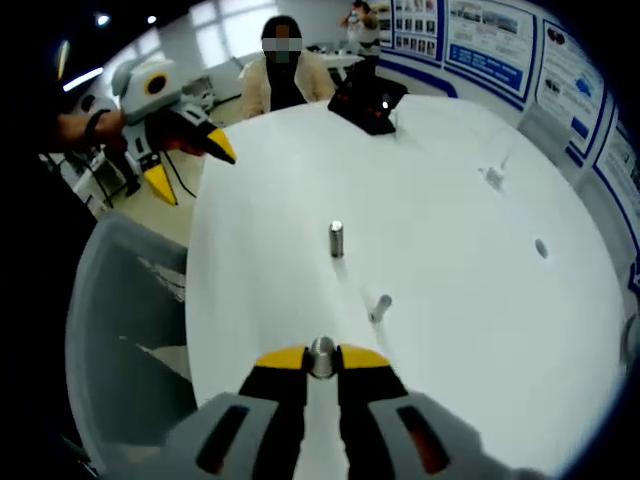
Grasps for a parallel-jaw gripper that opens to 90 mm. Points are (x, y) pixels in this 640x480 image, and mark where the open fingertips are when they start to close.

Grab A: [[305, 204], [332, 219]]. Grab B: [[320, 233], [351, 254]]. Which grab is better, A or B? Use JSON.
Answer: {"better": "B", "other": "misses"}

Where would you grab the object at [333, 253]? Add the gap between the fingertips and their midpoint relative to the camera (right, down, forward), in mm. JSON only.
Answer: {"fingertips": [[320, 241], [353, 243]], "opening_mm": 39, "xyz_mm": [15, -6, 242]}

